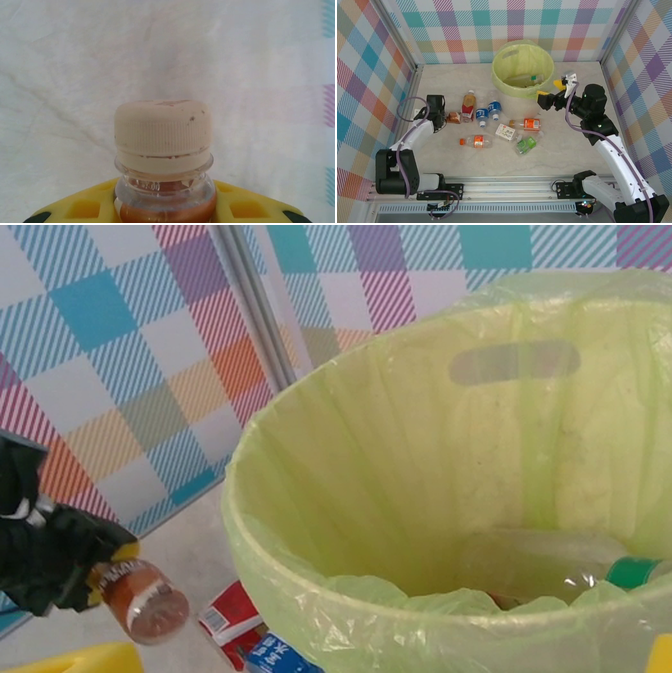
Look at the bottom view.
lateral move to align with the yellow-green bag near (365, 460) = left: 1.6 cm
depth to the yellow-green bag near (365, 460) = 36.2 cm
